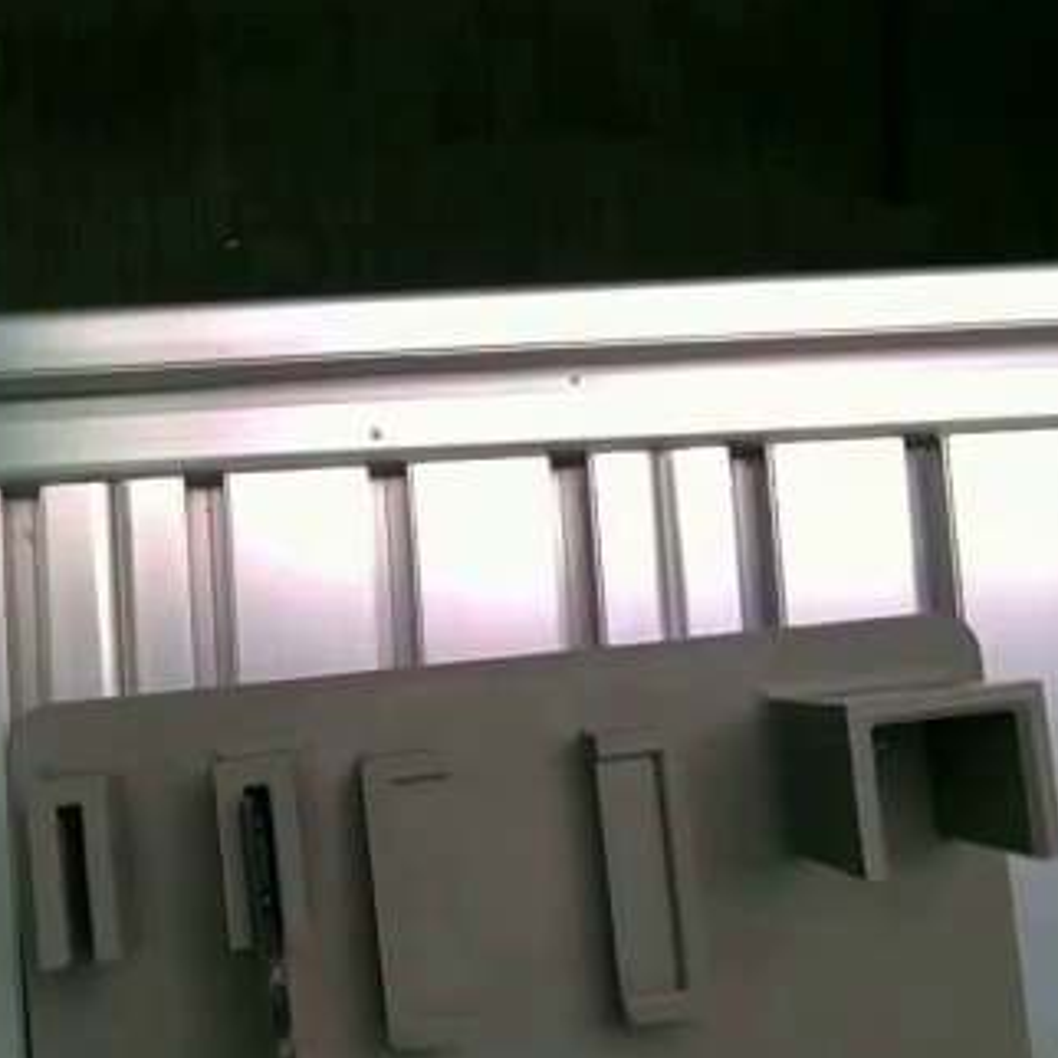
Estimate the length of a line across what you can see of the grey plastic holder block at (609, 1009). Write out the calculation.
Actual span ~ 20.7 cm
Endpoints: (33, 1050), (1020, 980)
Apparent span = sqrt((1020 - 33)**2 + (1050 - 980)**2) = 989 px
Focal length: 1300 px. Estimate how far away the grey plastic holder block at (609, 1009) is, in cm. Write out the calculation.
Depth = focal length * actual span / apparent span = 1300 * 20.7 / 989 = 27.2 cm
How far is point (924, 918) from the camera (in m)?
0.273
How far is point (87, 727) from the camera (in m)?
0.267
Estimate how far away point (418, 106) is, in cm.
108.2
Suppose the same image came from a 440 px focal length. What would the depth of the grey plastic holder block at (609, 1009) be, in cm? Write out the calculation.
Depth = focal length * actual span / apparent span = 440 * 20.7 / 989 = 9.2 cm
